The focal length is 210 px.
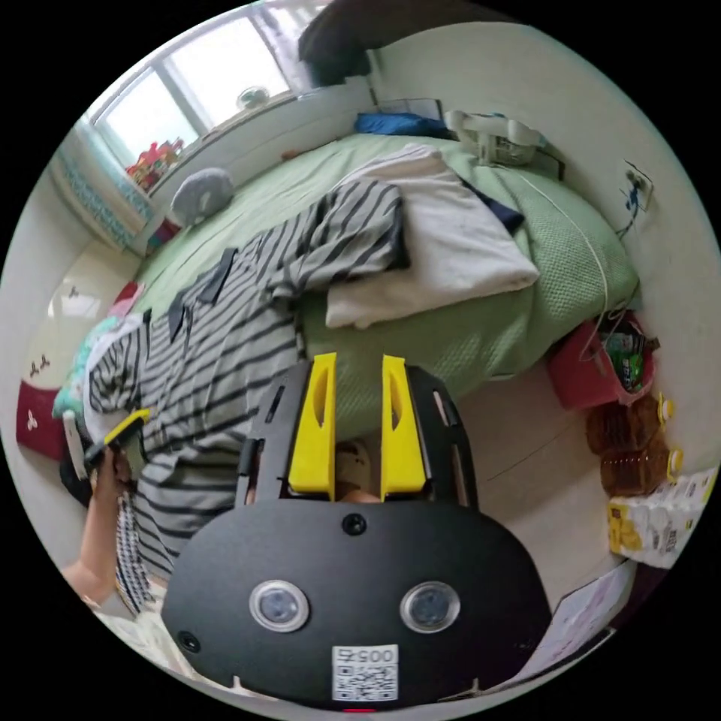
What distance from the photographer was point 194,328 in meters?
0.390

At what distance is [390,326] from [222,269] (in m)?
0.461

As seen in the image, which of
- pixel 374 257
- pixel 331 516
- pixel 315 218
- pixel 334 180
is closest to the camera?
pixel 331 516

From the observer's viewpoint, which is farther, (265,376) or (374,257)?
(265,376)

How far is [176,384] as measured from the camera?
34.0cm

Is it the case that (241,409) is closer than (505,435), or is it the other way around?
(241,409)

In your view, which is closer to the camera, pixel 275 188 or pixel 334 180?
pixel 334 180

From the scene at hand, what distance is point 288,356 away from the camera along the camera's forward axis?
271mm

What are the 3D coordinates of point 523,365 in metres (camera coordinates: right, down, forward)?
(0.251, 0.002, 0.272)

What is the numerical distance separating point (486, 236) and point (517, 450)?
682mm

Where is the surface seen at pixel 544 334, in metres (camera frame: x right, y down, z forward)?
(0.272, -0.044, 0.242)

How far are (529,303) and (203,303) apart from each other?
0.642 m

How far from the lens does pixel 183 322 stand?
41.4 cm

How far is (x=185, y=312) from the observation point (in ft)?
1.376

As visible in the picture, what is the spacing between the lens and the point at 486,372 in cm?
26.0

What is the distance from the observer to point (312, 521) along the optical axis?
0.147 feet

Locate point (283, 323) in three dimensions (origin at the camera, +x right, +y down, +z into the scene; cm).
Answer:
(-11.2, -5.8, 28.3)

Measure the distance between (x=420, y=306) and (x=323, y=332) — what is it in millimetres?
130

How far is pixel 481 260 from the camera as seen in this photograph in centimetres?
22.5

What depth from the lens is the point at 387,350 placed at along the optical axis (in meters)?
0.263

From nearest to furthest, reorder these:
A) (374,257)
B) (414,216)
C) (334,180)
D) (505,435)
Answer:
(374,257), (414,216), (334,180), (505,435)

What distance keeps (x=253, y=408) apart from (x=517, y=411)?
0.793 meters

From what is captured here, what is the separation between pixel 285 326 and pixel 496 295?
293 millimetres
